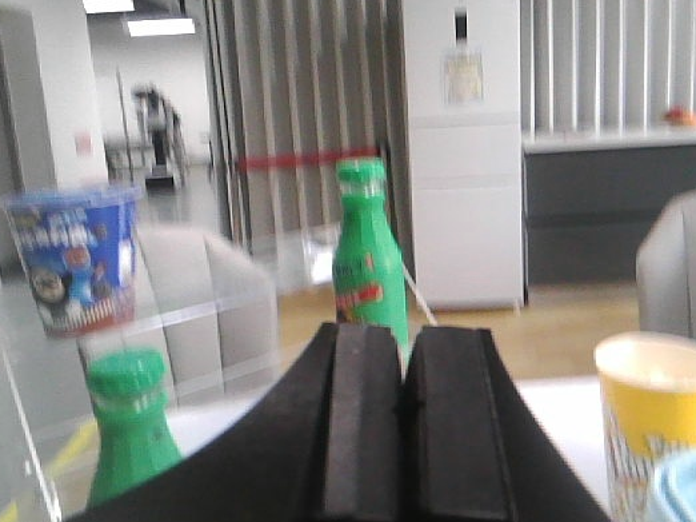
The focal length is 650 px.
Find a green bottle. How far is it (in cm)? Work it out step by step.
Position in the image: (368, 256)
Endpoints: (333, 262), (401, 256)
Size in pixels = sqrt((401 - 333)^2 + (262 - 256)^2) = 68 px
Real size ≈ 6.1 cm
Distance = focal length * real size / size in pixels = 650 * 6.1 / 68 = 58.3 cm
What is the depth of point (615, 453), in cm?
64.9
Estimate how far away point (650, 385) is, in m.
0.60
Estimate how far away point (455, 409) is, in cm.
8.8
